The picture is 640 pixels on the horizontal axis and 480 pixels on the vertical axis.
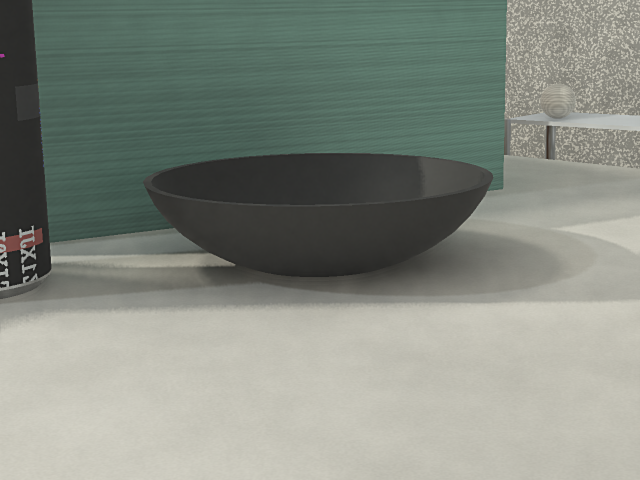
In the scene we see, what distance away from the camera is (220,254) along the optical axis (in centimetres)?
37.8

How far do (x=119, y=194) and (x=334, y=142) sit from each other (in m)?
0.110

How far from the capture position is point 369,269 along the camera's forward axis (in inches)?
14.90

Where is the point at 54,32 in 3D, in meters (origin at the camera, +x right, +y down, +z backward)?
(-0.110, -0.086, -0.435)

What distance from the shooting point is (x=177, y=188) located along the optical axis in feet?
1.398

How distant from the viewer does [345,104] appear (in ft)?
1.669

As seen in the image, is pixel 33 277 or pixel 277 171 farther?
pixel 277 171

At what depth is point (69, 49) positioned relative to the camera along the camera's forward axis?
0.440 metres

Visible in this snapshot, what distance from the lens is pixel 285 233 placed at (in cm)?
34.9

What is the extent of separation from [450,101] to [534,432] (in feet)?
1.054

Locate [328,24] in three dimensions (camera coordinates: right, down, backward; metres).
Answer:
(0.004, -0.102, -0.497)

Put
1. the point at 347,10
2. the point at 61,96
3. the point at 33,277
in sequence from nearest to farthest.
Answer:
the point at 33,277
the point at 61,96
the point at 347,10

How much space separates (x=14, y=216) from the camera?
14.00 inches

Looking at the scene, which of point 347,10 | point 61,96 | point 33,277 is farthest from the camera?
point 347,10

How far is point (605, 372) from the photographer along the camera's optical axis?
10.93 inches

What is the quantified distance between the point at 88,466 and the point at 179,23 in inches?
10.88

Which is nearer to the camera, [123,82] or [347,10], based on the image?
[123,82]

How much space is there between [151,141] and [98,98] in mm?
30

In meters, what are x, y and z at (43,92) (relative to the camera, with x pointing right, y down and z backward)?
(-0.115, -0.061, -0.438)

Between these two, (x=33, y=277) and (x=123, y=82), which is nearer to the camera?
(x=33, y=277)

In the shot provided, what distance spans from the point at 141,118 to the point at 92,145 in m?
0.025

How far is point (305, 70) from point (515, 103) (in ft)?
8.650

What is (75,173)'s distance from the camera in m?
0.450
